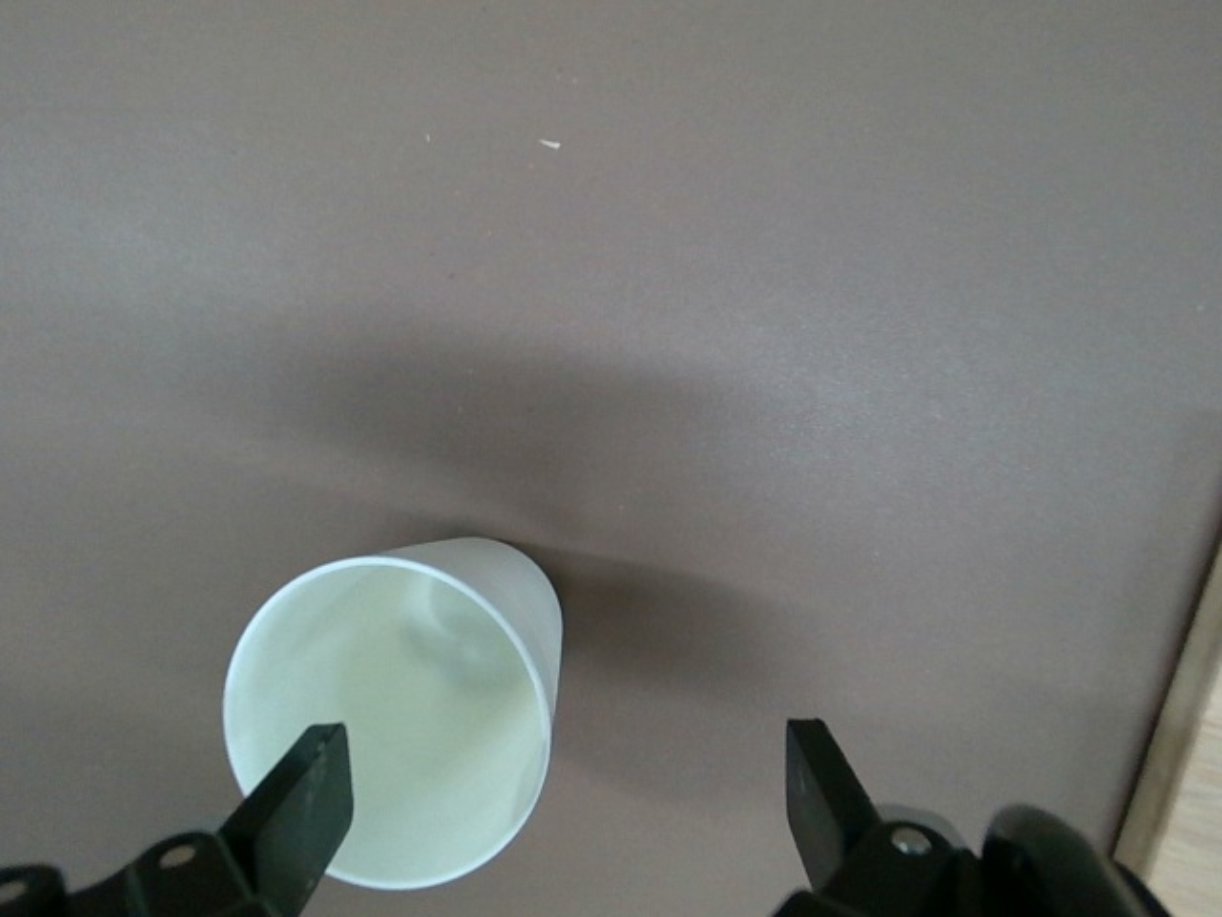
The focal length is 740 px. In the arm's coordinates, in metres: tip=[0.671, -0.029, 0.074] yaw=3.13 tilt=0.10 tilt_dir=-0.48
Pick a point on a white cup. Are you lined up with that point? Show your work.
White cup: at (422, 648)
Spot straight below the gripper: (601, 633)
Error right in the picture ≈ -0.058 m
Error up in the picture ≈ -0.006 m
Picture right, in the arm's axes = (cos(yaw), sin(yaw)) = (cos(3.13), sin(3.13)) = (-1.000, 0.012)
Picture up, in the arm's axes = (-sin(yaw), cos(yaw)) = (-0.012, -1.000)
Move = error right × picture right + error up × picture up = -0.058 × (-1.000, 0.012) + (-0.006) × (-0.012, -1.000) = (0.058, 0.005) m
Goal = tip + move = (0.671, -0.029) + (0.058, 0.005) = (0.729, -0.024) m
Distance to move = √(0.058² + 0.005²) = 0.058 m
Lined up (within 0.02 m)? 0.058 ≥ 0.02, so no
